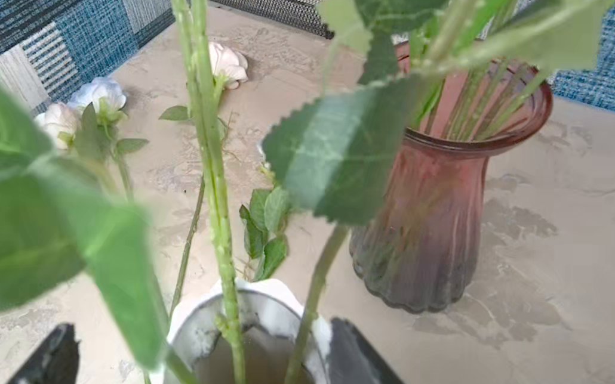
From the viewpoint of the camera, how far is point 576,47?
11.6cm

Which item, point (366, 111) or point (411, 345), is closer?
point (366, 111)

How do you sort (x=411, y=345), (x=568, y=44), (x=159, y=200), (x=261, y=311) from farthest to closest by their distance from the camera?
1. (x=159, y=200)
2. (x=411, y=345)
3. (x=261, y=311)
4. (x=568, y=44)

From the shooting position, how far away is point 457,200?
31.5cm

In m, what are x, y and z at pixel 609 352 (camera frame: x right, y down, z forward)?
(0.224, 0.110, 0.409)

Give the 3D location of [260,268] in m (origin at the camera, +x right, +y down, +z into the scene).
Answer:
(-0.052, 0.070, 0.426)

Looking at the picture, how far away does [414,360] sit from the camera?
0.40 m

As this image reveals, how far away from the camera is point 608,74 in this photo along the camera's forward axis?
561 millimetres

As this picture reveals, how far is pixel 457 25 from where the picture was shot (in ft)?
0.29

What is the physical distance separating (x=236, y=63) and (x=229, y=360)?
47.2 centimetres

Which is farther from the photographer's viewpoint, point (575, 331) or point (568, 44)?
point (575, 331)

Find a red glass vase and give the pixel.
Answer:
(437,202)

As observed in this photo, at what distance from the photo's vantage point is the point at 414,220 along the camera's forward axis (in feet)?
1.08

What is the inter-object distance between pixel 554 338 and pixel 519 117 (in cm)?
22.3

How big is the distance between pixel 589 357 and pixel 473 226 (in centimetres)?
14.1

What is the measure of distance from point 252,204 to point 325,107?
1.279ft

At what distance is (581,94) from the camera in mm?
587

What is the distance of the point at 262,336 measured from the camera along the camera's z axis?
0.19m
